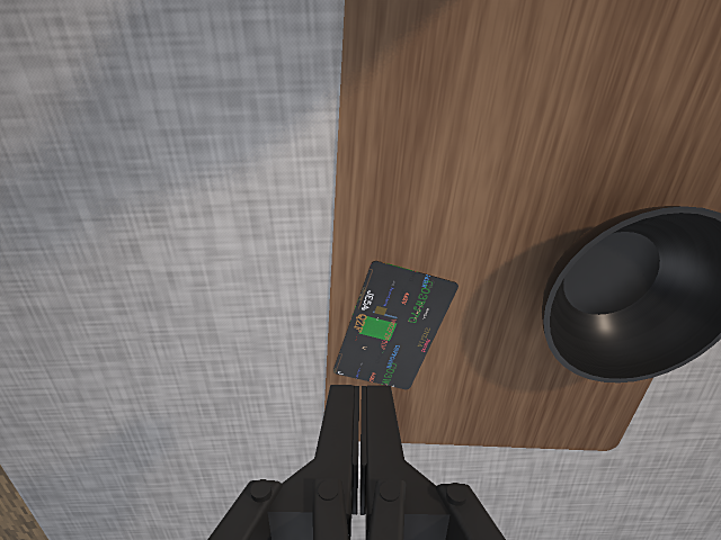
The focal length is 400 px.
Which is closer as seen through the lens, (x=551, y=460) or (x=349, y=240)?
(x=349, y=240)

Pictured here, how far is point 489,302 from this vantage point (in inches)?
9.61

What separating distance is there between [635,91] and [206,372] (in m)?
0.288

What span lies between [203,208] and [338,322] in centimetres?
10.1

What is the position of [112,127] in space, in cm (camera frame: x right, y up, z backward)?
(-12.1, 6.9, -19.7)

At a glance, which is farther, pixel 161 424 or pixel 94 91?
pixel 161 424

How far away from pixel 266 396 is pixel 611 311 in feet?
0.743

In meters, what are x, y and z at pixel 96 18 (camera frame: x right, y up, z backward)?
(-0.115, 0.110, -0.177)

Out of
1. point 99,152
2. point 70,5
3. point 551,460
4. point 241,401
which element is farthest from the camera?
point 551,460

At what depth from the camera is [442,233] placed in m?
0.223

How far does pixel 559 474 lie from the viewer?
32.0 centimetres

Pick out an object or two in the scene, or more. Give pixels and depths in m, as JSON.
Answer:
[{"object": "bowl", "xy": [637, 295], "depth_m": 0.239}, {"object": "card", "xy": [393, 325], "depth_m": 0.250}]

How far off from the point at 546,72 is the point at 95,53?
0.206m

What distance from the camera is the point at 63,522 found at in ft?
1.102

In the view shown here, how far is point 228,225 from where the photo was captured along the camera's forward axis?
0.221 m

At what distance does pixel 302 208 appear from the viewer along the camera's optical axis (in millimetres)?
217

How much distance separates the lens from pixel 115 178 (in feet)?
0.683

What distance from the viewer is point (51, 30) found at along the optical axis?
178 millimetres
